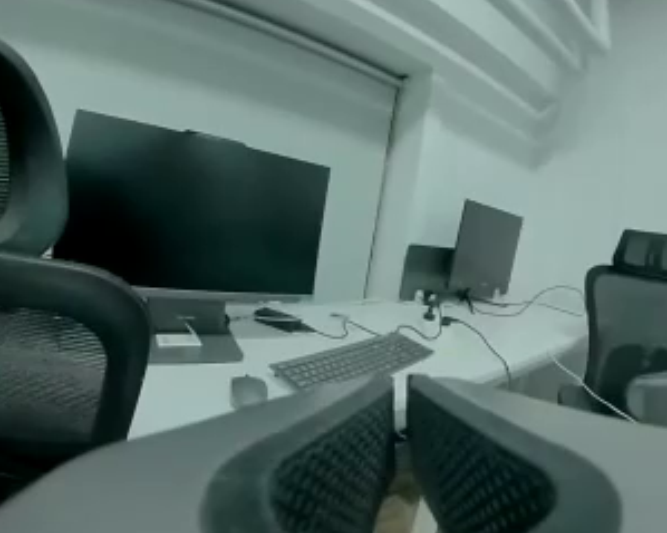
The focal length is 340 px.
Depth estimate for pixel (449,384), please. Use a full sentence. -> From the viewpoint of this photo, pixel (449,384) is 3.9 in away.
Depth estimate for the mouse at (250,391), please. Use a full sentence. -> From the viewpoint of this photo, the mouse at (250,391) is 21.8 in away.
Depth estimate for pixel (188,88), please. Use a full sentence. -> From the viewpoint of this photo, pixel (188,88) is 41.2 in away.
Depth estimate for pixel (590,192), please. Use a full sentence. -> From the viewpoint of this photo, pixel (590,192) is 59.5 in away.
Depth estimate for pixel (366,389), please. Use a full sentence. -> From the viewpoint of this photo, pixel (366,389) is 3.9 in away.
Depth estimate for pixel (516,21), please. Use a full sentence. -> From the viewpoint of this photo, pixel (516,21) is 40.5 in away.
